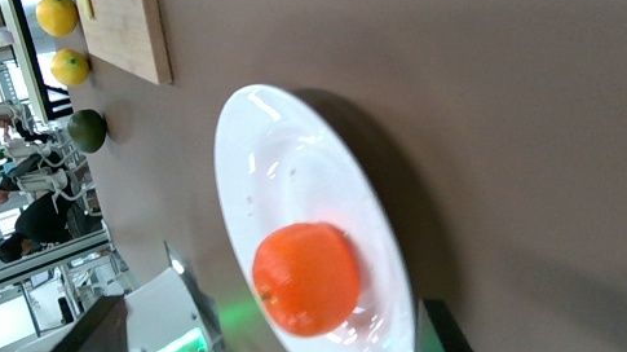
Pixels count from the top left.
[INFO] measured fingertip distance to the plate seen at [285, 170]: 8.5 inches
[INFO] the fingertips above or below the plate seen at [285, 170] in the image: below
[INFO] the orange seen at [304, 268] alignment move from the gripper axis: 0.3 inches right; 1.8 inches down
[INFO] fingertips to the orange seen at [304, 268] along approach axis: 5.6 inches
